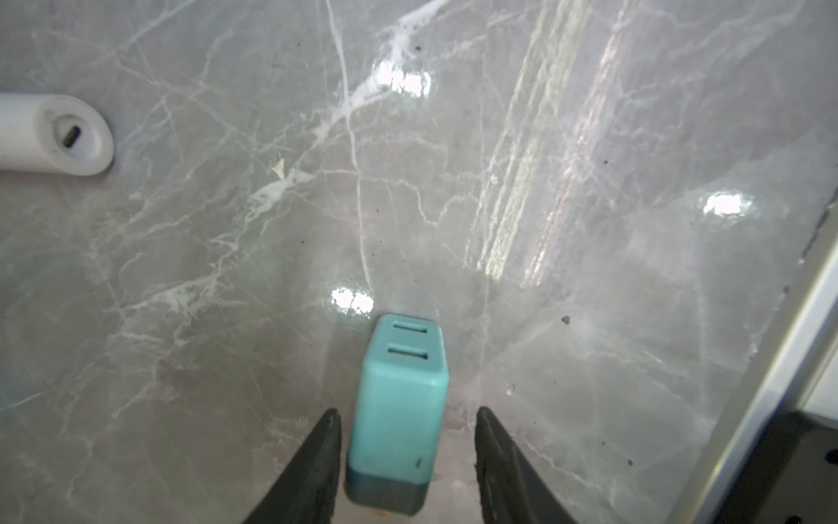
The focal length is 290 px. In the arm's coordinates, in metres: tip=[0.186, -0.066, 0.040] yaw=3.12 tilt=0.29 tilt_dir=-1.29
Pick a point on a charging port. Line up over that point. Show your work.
Charging port: at (72, 137)
Where the gripper would land: (410, 423)
Gap right in the picture ≈ -0.119 m
Gap up in the picture ≈ 0.086 m
Picture right, in the arm's axes = (cos(yaw), sin(yaw)) = (cos(3.12), sin(3.12)) = (-1.000, 0.022)
Picture up, in the arm's axes = (-sin(yaw), cos(yaw)) = (-0.022, -1.000)
Move = gap right × picture right + gap up × picture up = -0.119 × (-1.000, 0.022) + 0.086 × (-0.022, -1.000) = (0.117, -0.089) m
New position = tip + move = (0.186, -0.066) + (0.117, -0.089) = (0.303, -0.155) m
Distance to move = √(0.117² + (-0.089)²) = 0.147 m
Lined up to begin with (within 0.02 m)? 0.147 ≥ 0.02, so no
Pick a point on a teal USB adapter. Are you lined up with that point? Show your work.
Teal USB adapter: at (398, 398)
Where the gripper would land: (410, 423)
Gap right in the picture ≈ -0.002 m
Gap up in the picture ≈ 0.014 m
Picture right, in the arm's axes = (cos(yaw), sin(yaw)) = (cos(3.12), sin(3.12)) = (-1.000, 0.022)
Picture up, in the arm's axes = (-sin(yaw), cos(yaw)) = (-0.022, -1.000)
Move = gap right × picture right + gap up × picture up = -0.002 × (-1.000, 0.022) + 0.014 × (-0.022, -1.000) = (0.002, -0.014) m
New position = tip + move = (0.186, -0.066) + (0.002, -0.014) = (0.188, -0.080) m
Distance to move = √(0.002² + (-0.014)²) = 0.014 m
Lined up (within 0.02 m)? 0.014 < 0.02, so yes
